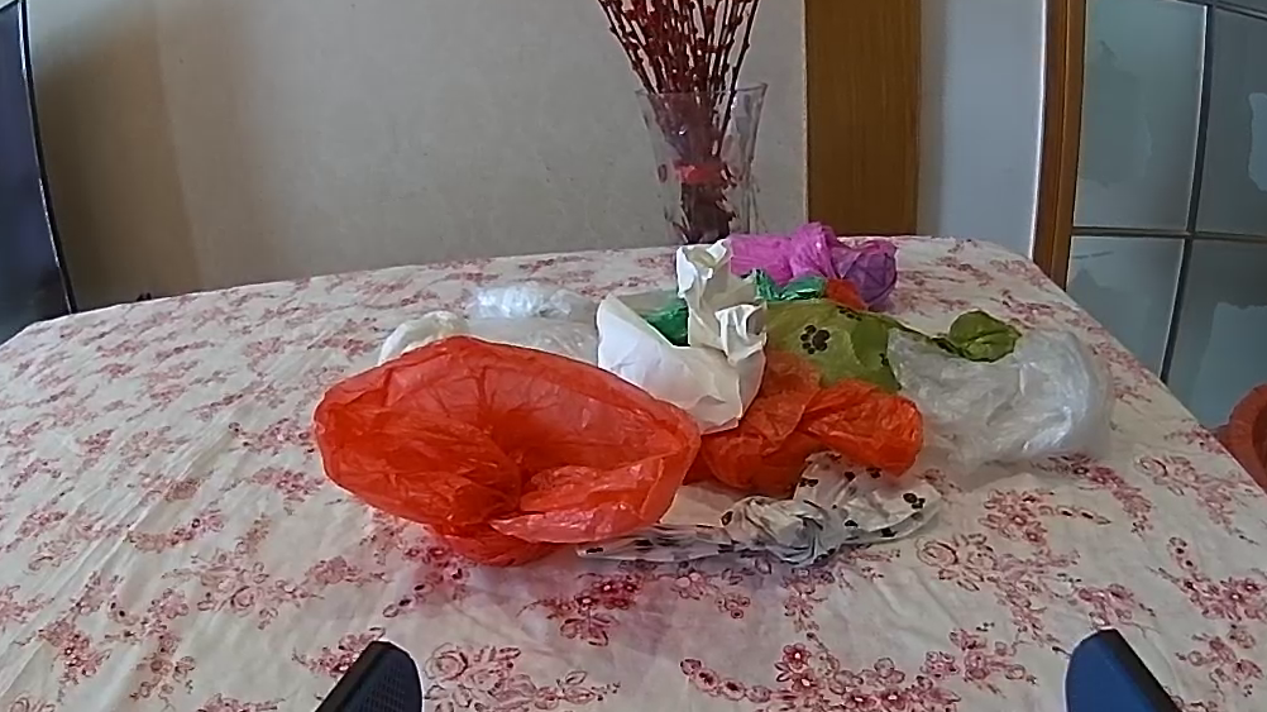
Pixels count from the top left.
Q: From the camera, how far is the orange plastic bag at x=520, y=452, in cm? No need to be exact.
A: roughly 31 cm
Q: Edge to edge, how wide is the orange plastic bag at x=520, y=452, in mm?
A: roughly 88 mm
